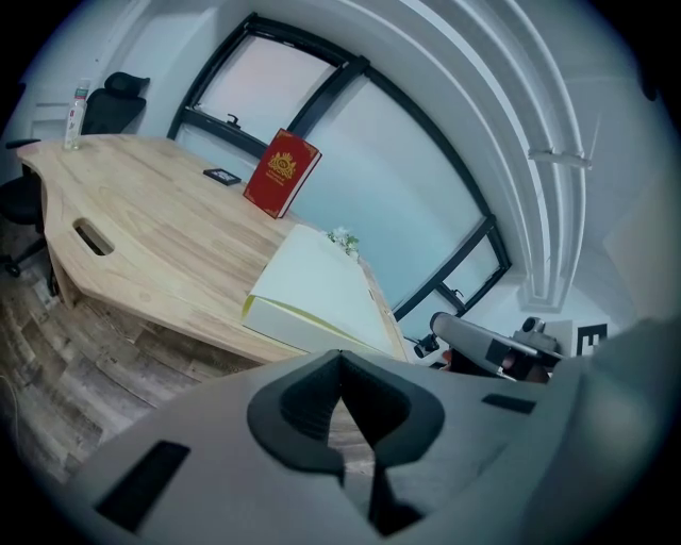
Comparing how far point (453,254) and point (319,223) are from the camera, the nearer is point (319,223).
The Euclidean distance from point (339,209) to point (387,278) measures 77.7 centimetres.
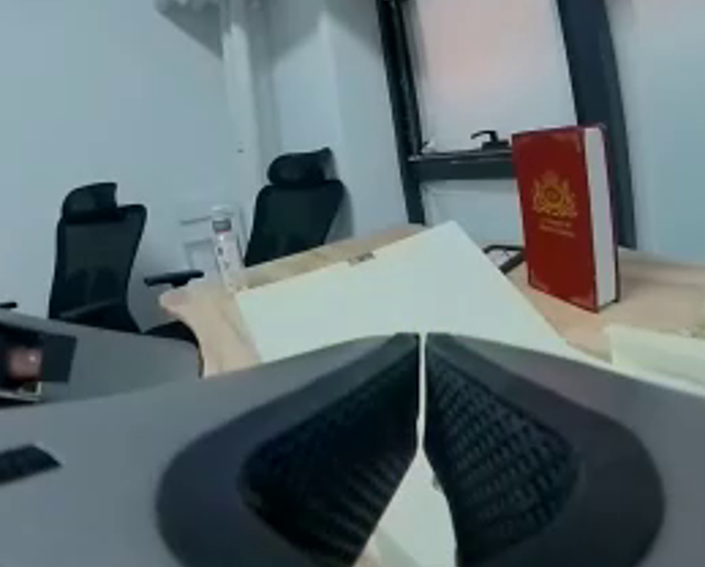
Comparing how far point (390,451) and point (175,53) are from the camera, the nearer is point (390,451).
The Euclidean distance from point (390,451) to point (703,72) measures 112.1 centimetres.
